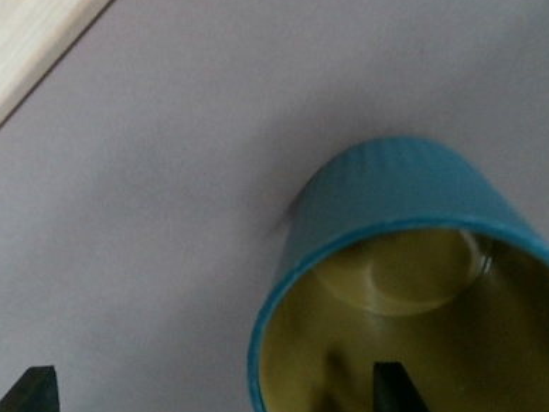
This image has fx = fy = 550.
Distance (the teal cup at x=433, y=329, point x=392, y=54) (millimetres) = 101
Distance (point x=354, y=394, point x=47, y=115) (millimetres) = 157
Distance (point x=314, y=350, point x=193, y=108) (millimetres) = 99
